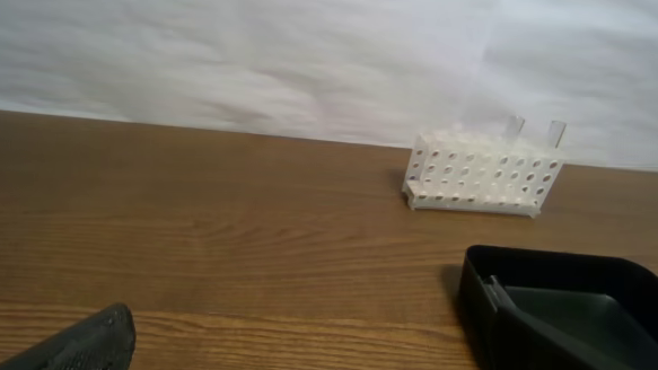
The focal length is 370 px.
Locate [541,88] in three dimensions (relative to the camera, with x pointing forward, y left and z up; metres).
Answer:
(0.620, -0.349, 0.159)

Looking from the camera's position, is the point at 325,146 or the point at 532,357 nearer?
the point at 532,357

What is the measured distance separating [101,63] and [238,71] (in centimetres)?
21.3

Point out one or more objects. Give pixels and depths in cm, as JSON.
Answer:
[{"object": "tray", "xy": [567, 310], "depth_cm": 35.5}]

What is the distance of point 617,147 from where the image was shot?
0.69m

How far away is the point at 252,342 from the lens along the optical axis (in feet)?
0.91

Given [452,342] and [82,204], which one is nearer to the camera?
[452,342]

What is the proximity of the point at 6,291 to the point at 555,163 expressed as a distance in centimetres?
58.5

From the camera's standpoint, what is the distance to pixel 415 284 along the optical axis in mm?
360

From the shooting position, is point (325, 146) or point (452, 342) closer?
point (452, 342)

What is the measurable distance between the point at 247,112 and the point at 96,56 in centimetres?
24.2

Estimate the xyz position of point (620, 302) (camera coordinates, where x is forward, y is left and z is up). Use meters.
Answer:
(0.370, -0.287, -0.117)

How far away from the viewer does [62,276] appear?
0.992 ft

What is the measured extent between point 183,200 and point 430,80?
0.42 meters

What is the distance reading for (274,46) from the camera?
0.56m

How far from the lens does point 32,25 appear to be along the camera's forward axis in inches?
20.28

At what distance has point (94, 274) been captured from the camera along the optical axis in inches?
12.20

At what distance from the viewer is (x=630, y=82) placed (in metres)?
0.63
